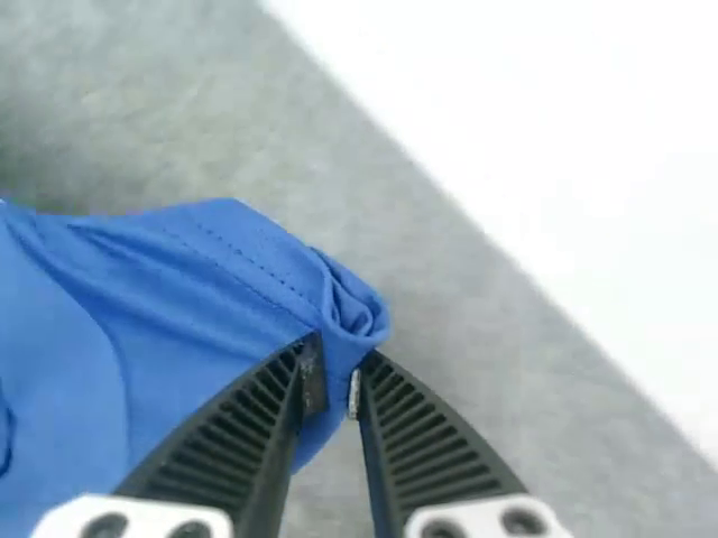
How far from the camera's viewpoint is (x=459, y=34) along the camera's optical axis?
0.353 meters

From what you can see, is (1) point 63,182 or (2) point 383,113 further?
(2) point 383,113

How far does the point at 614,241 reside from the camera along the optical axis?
38.2cm

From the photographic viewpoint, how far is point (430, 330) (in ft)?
1.264

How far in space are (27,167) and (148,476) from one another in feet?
0.962

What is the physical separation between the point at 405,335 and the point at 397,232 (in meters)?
0.081

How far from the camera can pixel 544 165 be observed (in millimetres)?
376

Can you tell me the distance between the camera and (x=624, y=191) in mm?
354

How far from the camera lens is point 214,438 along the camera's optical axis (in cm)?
9.3

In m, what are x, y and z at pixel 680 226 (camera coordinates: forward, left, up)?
(0.345, -0.220, 0.026)

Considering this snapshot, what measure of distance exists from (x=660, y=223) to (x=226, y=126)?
310 mm

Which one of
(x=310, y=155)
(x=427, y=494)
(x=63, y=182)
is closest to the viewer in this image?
(x=427, y=494)

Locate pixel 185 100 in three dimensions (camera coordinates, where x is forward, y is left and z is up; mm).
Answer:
(357, 118, 115)

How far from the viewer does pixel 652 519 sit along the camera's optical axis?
42.3 cm

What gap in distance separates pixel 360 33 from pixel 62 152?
0.231 meters

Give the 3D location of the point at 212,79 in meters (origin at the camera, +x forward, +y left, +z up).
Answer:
(0.370, 0.103, 0.135)

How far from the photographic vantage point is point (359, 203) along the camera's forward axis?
0.392m

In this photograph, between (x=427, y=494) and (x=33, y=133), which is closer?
(x=427, y=494)

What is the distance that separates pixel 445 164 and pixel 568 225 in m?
0.107

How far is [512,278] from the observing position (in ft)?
1.421

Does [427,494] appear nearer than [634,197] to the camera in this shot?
Yes

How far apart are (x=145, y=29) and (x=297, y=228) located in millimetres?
175

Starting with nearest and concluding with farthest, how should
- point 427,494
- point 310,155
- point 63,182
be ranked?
point 427,494 → point 63,182 → point 310,155
